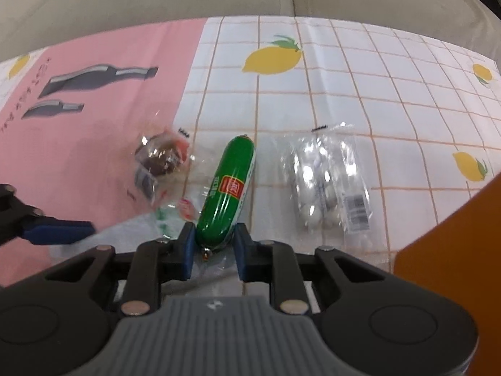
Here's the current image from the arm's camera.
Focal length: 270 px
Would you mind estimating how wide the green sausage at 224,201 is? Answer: Approximately 0.020 metres
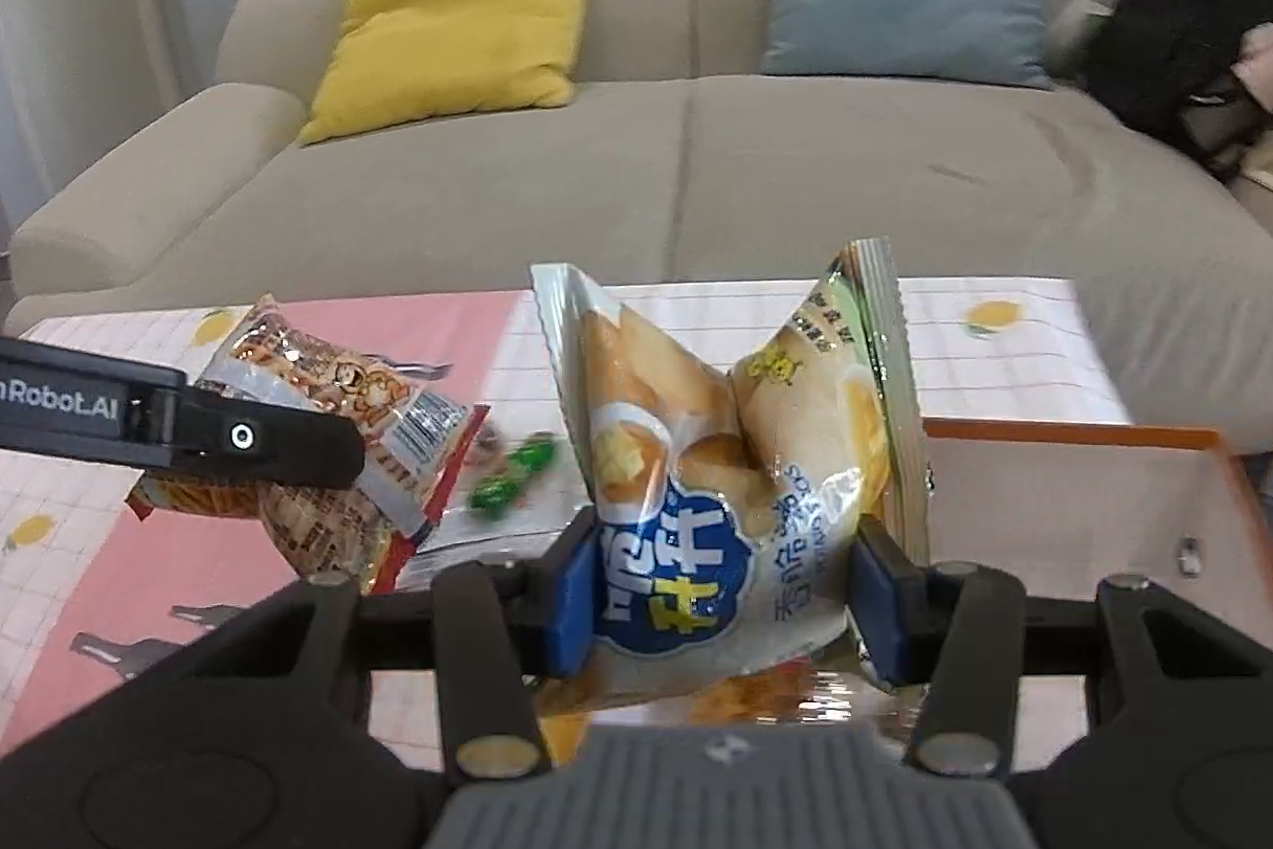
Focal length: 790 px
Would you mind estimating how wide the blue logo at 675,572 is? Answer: Approximately 0.022 metres
